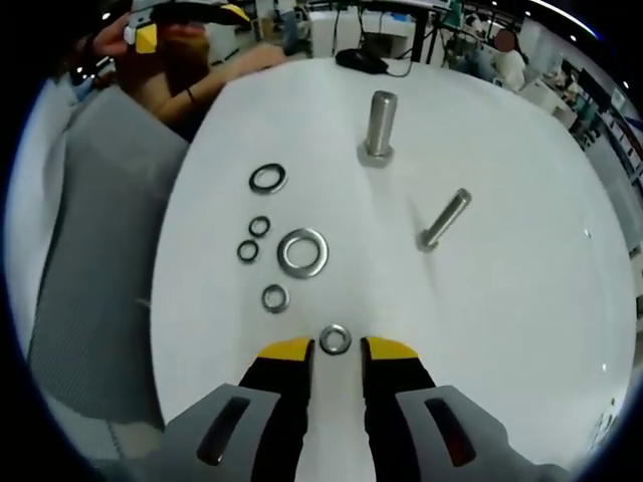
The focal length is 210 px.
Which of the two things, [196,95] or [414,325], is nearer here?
[414,325]

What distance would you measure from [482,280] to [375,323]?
0.305ft

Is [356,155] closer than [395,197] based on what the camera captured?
No

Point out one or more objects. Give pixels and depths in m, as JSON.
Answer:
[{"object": "lone washer", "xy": [336, 339], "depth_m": 0.124}]

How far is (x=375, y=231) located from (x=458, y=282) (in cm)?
7.4

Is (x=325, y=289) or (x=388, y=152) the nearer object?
(x=325, y=289)

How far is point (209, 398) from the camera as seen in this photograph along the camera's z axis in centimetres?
4.8

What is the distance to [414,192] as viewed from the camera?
0.167 metres

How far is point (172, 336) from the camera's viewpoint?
12.3cm

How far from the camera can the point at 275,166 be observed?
183 millimetres

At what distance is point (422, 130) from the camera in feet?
0.676

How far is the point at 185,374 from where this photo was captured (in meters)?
0.111

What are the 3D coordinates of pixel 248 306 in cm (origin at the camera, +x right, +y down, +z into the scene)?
(-5.5, 4.2, 13.3)

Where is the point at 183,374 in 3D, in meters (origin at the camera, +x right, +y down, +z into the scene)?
(-0.111, 0.098, 0.111)

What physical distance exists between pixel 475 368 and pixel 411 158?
191 millimetres

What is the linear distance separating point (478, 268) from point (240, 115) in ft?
1.059

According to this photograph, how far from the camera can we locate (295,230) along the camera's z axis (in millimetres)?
155

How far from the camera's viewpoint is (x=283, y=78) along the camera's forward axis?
283mm
